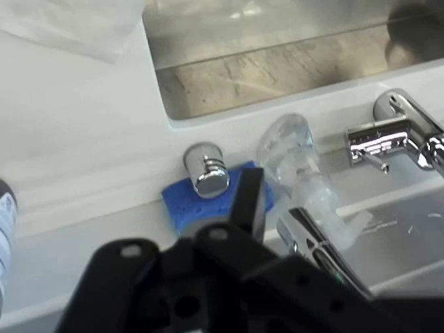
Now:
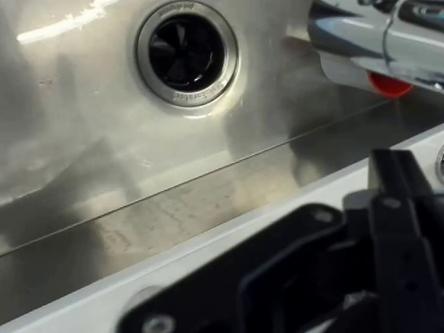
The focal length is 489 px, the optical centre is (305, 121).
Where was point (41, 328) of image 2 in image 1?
[231, 122]
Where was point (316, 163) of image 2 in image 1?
[405, 47]
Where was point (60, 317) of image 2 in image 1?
[241, 118]
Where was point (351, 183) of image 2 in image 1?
[436, 74]
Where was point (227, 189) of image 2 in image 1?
[342, 55]
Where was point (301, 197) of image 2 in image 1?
[398, 76]
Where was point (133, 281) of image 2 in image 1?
[284, 107]
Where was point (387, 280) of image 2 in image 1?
on the gripper
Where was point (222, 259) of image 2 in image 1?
on the gripper
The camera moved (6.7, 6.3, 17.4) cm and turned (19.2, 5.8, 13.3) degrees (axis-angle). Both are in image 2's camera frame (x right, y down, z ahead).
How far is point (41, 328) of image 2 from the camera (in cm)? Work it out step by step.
In image 1: (231, 122)
Lens distortion: small
Corrected for the turn = (231, 122) rotated by (-19.2, -5.8, -13.3) degrees = (195, 318)
Parallax in x = 195 − 41 = 154 px
Pixels from centre = 195 − 305 = -110 px
Depth = (focal length × move right − pixels from centre × move ahead) ÷ parallax = (489 × 6.7 − (-110) × 17.4) ÷ 154 = (3276.3 − (-1914)) ÷ 154 = 5190.3 ÷ 154 = 33.7 cm
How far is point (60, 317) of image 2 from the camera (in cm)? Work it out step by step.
In image 1: (241, 118)
Lens distortion: small
Corrected for the turn = (241, 118) rotated by (-19.2, -5.8, -13.3) degrees = (205, 311)
Parallax in x = 205 − 60 = 145 px
Pixels from centre = 205 − 305 = -100 px
Depth = (focal length × move right − pixels from centre × move ahead) ÷ parallax = (489 × 6.7 − (-100) × 17.4) ÷ 145 = (3276.3 − (-1740)) ÷ 145 = 5016.3 ÷ 145 = 34.6 cm
